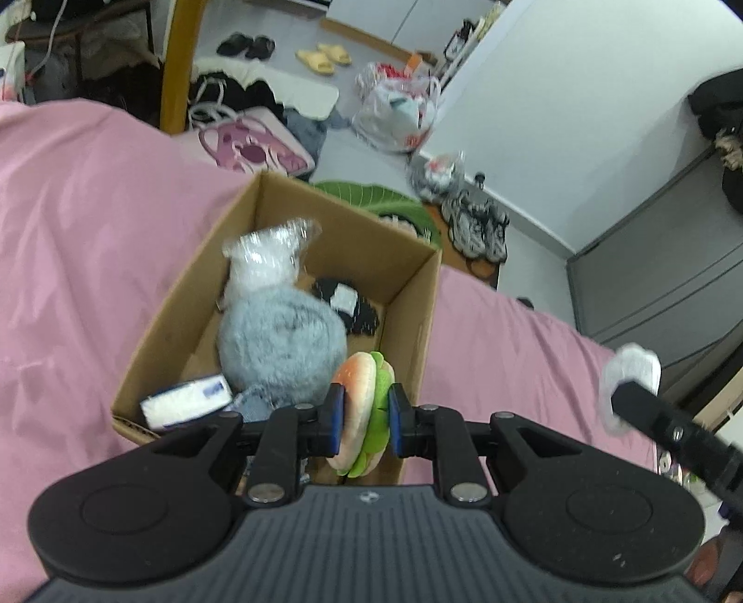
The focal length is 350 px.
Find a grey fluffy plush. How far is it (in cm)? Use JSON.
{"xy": [279, 342], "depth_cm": 20.2}
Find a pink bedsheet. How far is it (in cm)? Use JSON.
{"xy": [496, 355], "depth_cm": 36.1}
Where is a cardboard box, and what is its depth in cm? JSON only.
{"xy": [393, 269], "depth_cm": 27.8}
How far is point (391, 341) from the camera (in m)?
0.270
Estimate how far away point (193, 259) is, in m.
0.178
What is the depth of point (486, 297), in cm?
39.1
